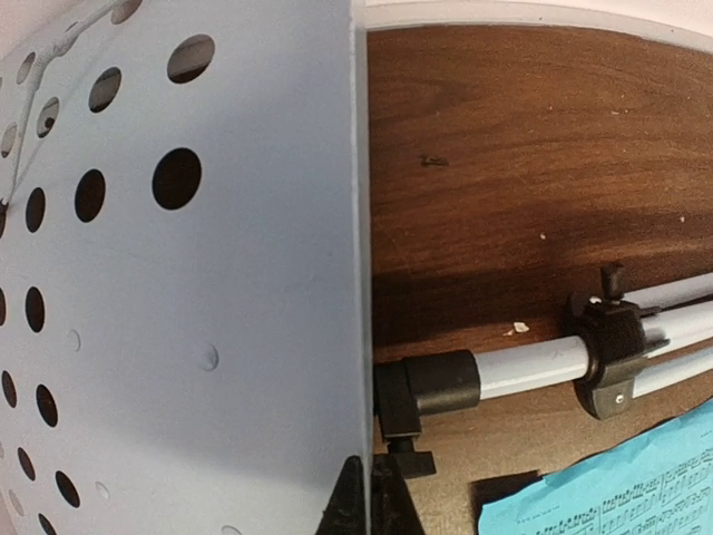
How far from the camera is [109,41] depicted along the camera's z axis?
4.89 inches

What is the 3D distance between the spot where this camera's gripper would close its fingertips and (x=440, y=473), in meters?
0.10

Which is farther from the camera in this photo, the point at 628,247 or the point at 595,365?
the point at 628,247

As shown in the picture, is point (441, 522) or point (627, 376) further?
point (441, 522)

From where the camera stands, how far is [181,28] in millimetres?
117

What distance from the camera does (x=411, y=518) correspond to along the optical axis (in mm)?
64

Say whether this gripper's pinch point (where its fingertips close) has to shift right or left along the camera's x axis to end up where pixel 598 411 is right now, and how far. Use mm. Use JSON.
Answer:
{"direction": "right", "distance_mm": 101}

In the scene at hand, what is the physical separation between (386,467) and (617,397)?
0.388 feet

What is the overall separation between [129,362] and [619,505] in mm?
276

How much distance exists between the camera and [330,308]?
0.314ft

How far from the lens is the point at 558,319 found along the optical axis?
17.9 cm

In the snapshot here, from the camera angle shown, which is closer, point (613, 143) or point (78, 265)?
point (78, 265)

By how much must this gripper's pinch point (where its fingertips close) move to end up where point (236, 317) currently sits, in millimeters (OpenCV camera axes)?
(-37, -42, 7)

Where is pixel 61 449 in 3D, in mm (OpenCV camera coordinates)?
(-123, 69, 107)

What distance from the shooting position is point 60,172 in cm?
12.3

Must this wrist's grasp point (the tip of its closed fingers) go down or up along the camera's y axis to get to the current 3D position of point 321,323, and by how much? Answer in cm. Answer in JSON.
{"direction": "up", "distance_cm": 4.1}

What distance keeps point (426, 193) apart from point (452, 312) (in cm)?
6.0

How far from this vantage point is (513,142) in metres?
0.18

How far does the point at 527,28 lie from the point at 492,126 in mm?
83

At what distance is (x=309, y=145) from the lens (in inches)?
4.10

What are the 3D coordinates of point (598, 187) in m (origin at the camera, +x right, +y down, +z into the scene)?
(0.133, -0.052, 0.182)

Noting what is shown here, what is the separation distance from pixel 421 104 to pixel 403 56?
3.3 cm

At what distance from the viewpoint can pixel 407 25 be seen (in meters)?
0.19

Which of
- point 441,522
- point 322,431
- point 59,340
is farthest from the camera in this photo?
point 441,522

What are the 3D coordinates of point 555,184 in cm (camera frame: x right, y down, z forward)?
(10.3, -5.1, 18.2)

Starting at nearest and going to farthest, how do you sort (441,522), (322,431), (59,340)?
(322,431), (59,340), (441,522)

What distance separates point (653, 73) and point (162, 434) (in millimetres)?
343
